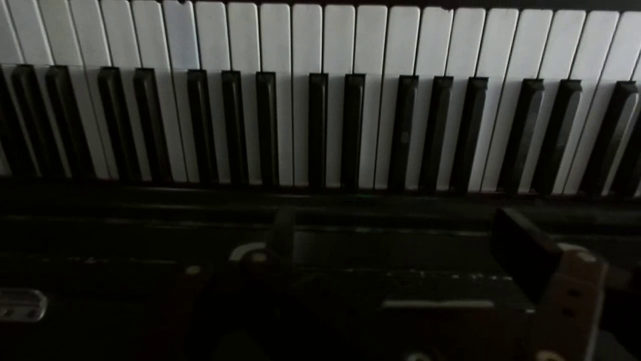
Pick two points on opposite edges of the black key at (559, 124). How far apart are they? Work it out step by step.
True span: about 9.4 cm
Endpoints: (540, 194), (572, 80)
Span in pixels = sqrt((572 - 540)^2 + (194 - 80)^2) = 118 px
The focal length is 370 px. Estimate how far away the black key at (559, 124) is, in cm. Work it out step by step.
Depth = focal length * true span / span in pixels = 370 * 9.4 / 118 = 29.5 cm
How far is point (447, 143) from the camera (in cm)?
30.3
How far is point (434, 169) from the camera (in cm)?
30.8
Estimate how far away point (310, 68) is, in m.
0.28
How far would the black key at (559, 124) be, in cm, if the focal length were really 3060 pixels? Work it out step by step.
Depth = focal length * true span / span in pixels = 3060 * 9.4 / 118 = 243.8 cm
